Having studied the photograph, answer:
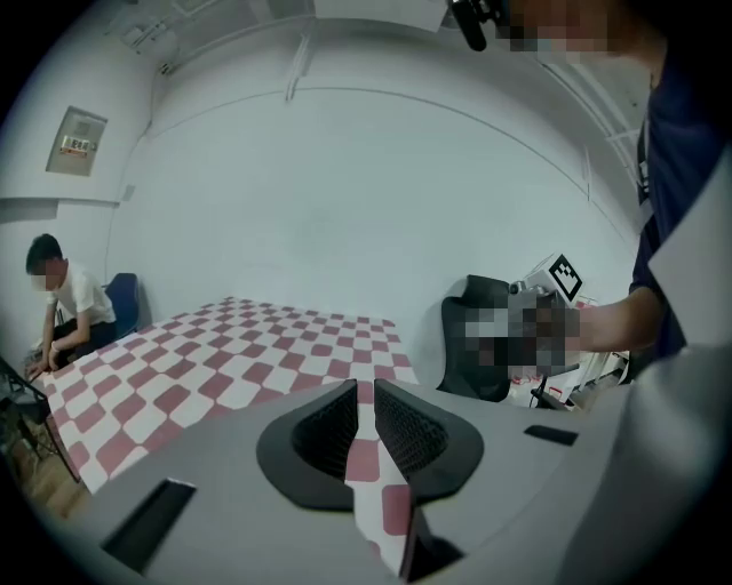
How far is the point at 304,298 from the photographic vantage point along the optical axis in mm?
932

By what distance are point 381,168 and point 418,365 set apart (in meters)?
1.170

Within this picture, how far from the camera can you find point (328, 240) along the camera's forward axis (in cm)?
86.9

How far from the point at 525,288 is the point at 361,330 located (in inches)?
25.73

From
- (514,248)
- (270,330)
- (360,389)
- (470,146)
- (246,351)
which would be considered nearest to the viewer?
(360,389)

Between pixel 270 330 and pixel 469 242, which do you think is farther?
pixel 469 242

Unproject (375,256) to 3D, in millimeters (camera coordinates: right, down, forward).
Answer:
(50, -193, 891)

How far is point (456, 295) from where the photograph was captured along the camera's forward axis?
94.2 centimetres

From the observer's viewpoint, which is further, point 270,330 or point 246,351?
point 270,330

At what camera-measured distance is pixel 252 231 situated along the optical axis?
84.6 centimetres

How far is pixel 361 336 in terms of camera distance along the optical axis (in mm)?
723

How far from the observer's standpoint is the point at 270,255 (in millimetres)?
878

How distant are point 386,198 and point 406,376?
2.698ft

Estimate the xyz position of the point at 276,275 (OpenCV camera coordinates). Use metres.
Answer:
(-0.504, -0.097, 0.902)

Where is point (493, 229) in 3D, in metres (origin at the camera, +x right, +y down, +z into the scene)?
(0.764, -0.386, 0.863)

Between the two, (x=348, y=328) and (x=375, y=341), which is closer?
(x=375, y=341)

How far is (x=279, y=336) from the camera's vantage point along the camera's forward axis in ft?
1.993

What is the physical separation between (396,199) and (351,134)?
0.456m

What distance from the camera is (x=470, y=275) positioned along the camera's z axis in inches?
33.83

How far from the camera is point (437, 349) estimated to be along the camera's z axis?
1.006 m

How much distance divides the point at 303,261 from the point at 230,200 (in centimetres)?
61.6

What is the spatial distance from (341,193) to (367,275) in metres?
0.457

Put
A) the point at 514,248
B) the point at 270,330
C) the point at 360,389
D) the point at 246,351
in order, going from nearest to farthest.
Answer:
the point at 360,389, the point at 246,351, the point at 270,330, the point at 514,248
